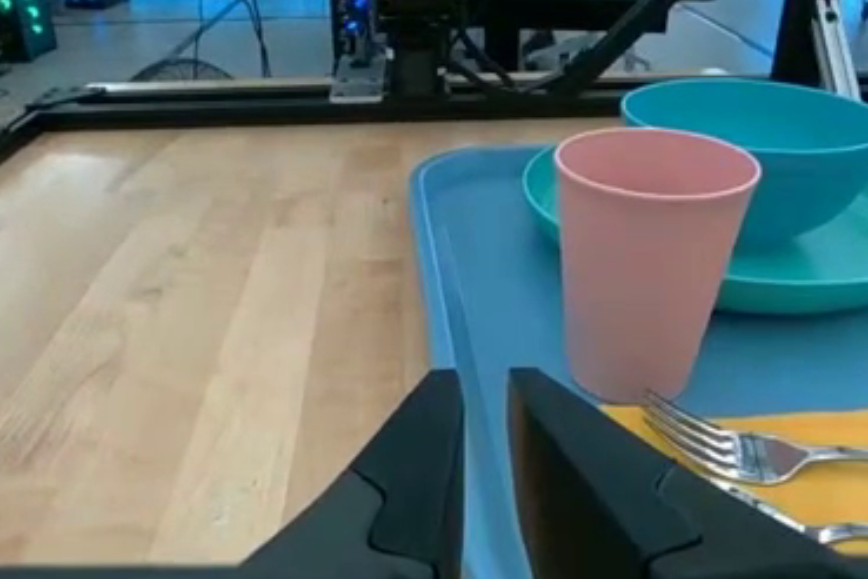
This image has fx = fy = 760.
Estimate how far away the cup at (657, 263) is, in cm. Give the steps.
True span ≈ 6.9 cm
Endpoints: (562, 269), (729, 259)
Span in pixels = √((729 - 562)² + (269 - 259)²) = 167 px
Depth = focal length × true span / span in pixels = 760 × 6.9 / 167 = 31.4 cm
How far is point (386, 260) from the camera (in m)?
0.493
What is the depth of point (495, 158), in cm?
60.9
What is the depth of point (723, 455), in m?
0.308
